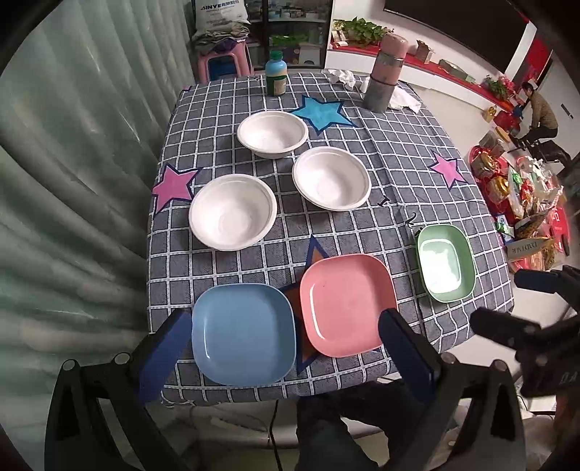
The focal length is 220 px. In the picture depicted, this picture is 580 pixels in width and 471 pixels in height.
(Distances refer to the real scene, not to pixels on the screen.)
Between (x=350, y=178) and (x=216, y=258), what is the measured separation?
0.802 ft

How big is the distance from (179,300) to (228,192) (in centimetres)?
17.3

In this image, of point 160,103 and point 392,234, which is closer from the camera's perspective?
point 392,234

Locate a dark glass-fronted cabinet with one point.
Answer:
(286, 28)

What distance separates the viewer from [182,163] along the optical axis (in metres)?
0.37

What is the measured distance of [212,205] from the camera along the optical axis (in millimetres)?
316

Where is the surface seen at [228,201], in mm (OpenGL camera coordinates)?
(-89, 63, -326)

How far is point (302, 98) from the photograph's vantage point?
46.2 cm

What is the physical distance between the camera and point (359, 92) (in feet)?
1.62

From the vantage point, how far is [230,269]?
0.982ft

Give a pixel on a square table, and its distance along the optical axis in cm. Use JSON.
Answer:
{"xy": [398, 188], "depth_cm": 36.7}

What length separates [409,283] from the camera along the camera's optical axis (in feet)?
0.99

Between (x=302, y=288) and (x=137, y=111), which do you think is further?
(x=137, y=111)

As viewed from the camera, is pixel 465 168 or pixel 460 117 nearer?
pixel 465 168

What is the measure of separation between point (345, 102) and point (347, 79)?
0.12 metres

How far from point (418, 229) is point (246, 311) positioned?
30.8 centimetres

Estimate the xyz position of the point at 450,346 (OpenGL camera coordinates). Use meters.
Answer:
(0.266, -0.169, -0.261)

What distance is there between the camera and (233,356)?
0.828 ft

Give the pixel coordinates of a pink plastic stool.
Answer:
(225,61)

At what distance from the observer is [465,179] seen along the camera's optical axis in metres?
0.39
